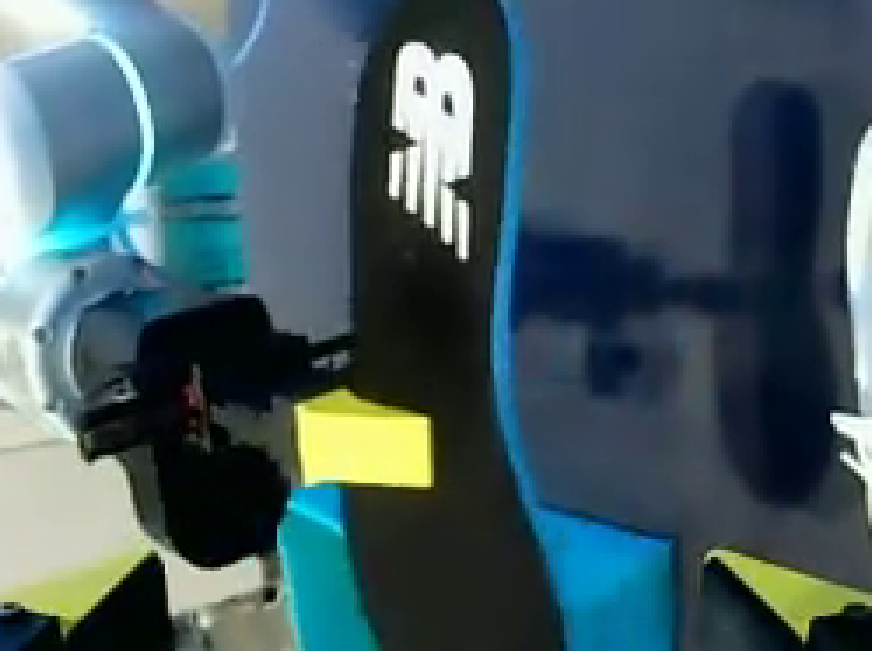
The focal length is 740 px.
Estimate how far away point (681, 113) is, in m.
0.47
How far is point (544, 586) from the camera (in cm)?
18.7
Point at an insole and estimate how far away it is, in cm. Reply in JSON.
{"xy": [450, 565], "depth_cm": 21.1}
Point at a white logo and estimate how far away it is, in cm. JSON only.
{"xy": [432, 89], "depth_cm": 19.5}
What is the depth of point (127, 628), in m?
0.09
